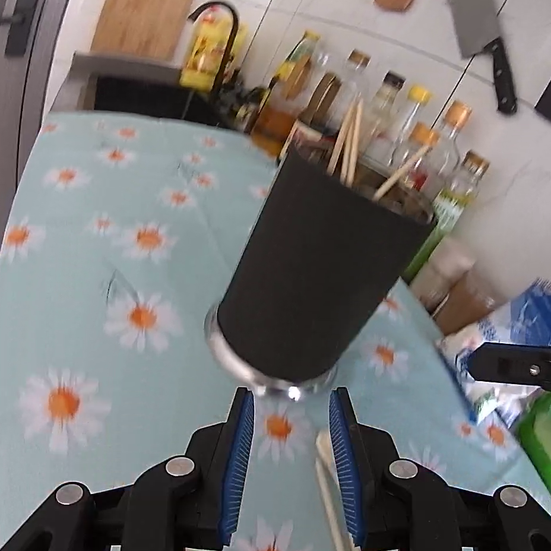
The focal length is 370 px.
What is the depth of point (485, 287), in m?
0.395
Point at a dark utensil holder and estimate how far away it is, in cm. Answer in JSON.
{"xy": [323, 256], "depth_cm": 20.1}
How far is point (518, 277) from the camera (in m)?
0.404
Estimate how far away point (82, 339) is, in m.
0.229
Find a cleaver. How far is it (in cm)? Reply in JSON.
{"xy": [485, 28], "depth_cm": 36.3}
